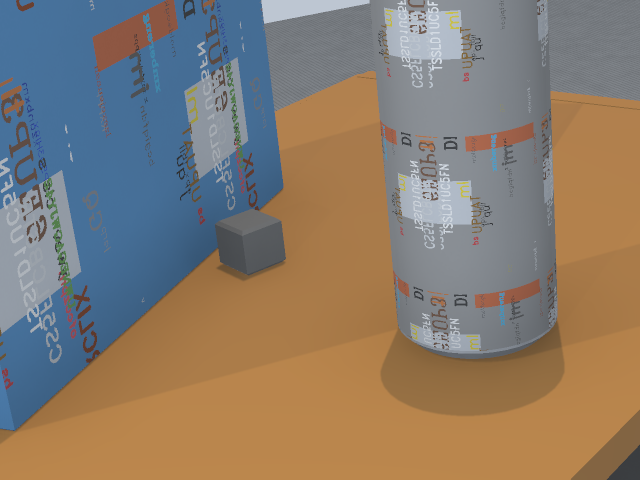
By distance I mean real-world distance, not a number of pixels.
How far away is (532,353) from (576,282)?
54mm

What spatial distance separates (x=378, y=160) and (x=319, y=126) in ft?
0.216

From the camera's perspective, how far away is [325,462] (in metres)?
0.365

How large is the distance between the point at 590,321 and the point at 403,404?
0.255ft

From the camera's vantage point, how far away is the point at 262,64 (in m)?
0.545

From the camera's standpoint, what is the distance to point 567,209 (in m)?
0.518

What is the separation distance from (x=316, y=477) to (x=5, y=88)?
14.6cm

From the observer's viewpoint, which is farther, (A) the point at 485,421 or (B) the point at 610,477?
(B) the point at 610,477

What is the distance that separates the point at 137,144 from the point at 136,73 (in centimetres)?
2.5

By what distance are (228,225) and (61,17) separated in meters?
0.114

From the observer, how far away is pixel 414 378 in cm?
40.4

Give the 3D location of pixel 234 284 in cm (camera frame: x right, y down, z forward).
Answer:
(-3.2, 1.7, 48.3)

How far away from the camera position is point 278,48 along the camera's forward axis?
4.723 m

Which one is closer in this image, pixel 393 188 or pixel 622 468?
pixel 393 188

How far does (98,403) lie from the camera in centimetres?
41.0

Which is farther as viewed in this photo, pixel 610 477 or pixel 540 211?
pixel 610 477

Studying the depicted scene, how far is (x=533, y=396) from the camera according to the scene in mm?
386

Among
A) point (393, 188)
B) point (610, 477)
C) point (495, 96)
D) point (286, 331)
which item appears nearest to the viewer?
point (495, 96)

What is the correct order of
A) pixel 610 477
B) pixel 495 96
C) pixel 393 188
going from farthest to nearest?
1. pixel 610 477
2. pixel 393 188
3. pixel 495 96

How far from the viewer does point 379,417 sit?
384 mm

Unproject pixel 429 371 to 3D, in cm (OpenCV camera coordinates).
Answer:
(3.5, 4.1, 40.7)

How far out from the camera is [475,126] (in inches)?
14.84

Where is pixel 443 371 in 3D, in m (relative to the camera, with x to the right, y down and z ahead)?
(0.039, 0.041, 0.406)
